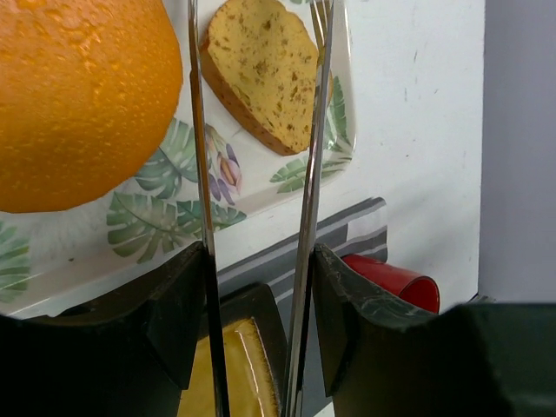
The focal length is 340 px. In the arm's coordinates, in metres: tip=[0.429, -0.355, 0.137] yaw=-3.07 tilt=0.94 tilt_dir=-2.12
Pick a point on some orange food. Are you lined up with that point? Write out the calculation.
Orange food: at (91, 74)
Where the gripper would land if lowered straight down: (164, 214)
Gap right in the picture ≈ -0.056 m
Gap up in the picture ≈ 0.070 m
Picture right, in the arm's axes = (cos(yaw), sin(yaw)) = (cos(-3.07), sin(-3.07)) = (-0.997, -0.072)
Picture up, in the arm's axes = (-sin(yaw), cos(yaw)) = (0.072, -0.997)
Move = gap right * picture right + gap up * picture up = -0.056 * (-0.997, -0.072) + 0.070 * (0.072, -0.997) = (0.061, -0.066) m
Goal = tip + move = (0.429, -0.355) + (0.061, -0.066) = (0.490, -0.421) m
Distance to move = sqrt(0.061^2 + (-0.066)^2) = 0.090 m
Lined up (within 0.02 m)? 0.090 >= 0.02, so no
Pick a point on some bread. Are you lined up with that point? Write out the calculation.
Bread: at (259, 54)
Where the gripper would land if lowered straight down: (164, 214)
Gap right in the picture ≈ 0.060 m
Gap up in the picture ≈ 0.108 m
Picture right, in the arm's axes = (cos(yaw), sin(yaw)) = (cos(-3.07), sin(-3.07)) = (-0.997, -0.072)
Picture up, in the arm's axes = (-sin(yaw), cos(yaw)) = (0.072, -0.997)
Move = gap right * picture right + gap up * picture up = 0.060 * (-0.997, -0.072) + 0.108 * (0.072, -0.997) = (-0.052, -0.112) m
Goal = tip + move = (0.429, -0.355) + (-0.052, -0.112) = (0.377, -0.467) m
Distance to move = sqrt((-0.052)^2 + (-0.112)^2) = 0.123 m
Lined up (within 0.02 m)? 0.123 >= 0.02, so no
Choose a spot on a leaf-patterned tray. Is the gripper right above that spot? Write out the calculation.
Leaf-patterned tray: at (62, 258)
Where the gripper would land if lowered straight down: (164, 214)
Gap right in the picture ≈ -0.063 m
Gap up in the picture ≈ -0.021 m
Picture right, in the arm's axes = (cos(yaw), sin(yaw)) = (cos(-3.07), sin(-3.07)) = (-0.997, -0.072)
Picture up, in the arm's axes = (-sin(yaw), cos(yaw)) = (0.072, -0.997)
Move = gap right * picture right + gap up * picture up = -0.063 * (-0.997, -0.072) + (-0.021) * (0.072, -0.997) = (0.061, 0.025) m
Goal = tip + move = (0.429, -0.355) + (0.061, 0.025) = (0.490, -0.330) m
Distance to move = sqrt(0.061^2 + 0.025^2) = 0.066 m
Lined up (within 0.02 m)? 0.066 >= 0.02, so no
